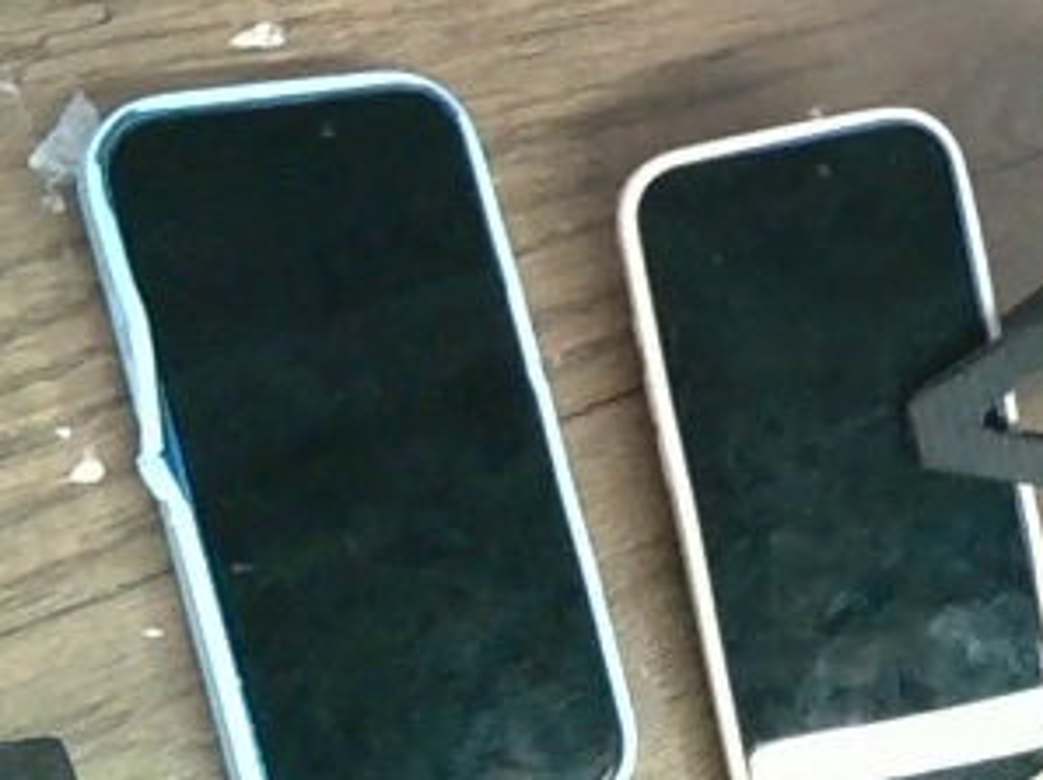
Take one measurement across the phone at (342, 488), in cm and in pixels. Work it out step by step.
Actual size ≈ 7.6 cm
Edge pixels: (168, 535), (557, 432)
Size in pixels = √((557 - 168)² + (535 - 432)²) = 402 px
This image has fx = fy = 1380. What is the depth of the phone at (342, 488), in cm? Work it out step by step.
Depth = focal length · actual size / size in pixels = 1380 · 7.6 / 402 = 26.1 cm
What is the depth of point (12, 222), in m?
0.238
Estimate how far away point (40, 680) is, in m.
0.227
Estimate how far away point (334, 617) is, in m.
0.245
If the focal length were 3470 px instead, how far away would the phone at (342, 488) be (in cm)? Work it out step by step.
Depth = focal length · actual size / size in pixels = 3470 · 7.6 / 402 = 65.6 cm
